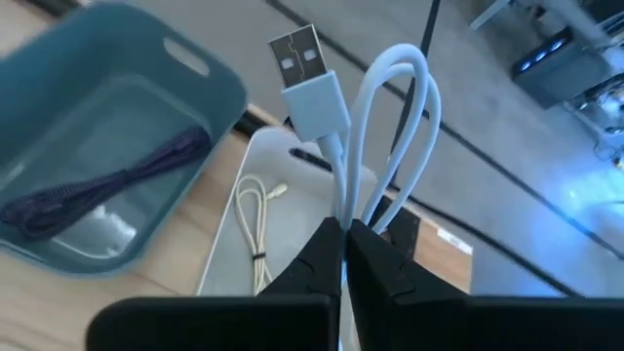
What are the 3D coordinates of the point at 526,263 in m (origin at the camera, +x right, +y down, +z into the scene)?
(1.288, 0.523, 1.888)

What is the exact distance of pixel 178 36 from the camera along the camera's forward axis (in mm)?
280

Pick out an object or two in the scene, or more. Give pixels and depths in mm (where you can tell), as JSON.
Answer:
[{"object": "cream cable", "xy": [255, 224]}, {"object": "bundled white USB cable", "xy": [357, 128]}, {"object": "USB plug", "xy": [297, 53], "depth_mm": 91}, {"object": "dark purple cable", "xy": [108, 185]}, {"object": "white bin", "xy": [293, 185], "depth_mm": 343}]

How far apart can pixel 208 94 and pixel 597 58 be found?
3.05 meters

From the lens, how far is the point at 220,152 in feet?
1.11

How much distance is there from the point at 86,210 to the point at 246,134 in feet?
0.55

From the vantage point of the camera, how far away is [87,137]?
0.28 meters

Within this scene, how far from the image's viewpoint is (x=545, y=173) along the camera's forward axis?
2394 mm

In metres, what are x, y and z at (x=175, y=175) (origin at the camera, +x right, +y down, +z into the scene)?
(-0.130, -0.001, 0.301)

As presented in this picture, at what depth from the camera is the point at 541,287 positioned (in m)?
1.84

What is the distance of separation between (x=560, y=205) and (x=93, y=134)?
9.422 feet

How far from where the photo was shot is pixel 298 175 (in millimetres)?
329

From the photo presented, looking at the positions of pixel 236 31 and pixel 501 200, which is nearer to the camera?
pixel 236 31

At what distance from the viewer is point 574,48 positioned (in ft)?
7.45

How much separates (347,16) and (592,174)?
2576 mm

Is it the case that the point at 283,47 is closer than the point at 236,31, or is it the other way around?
the point at 283,47

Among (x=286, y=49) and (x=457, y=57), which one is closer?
(x=286, y=49)

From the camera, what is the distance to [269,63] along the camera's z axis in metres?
1.49
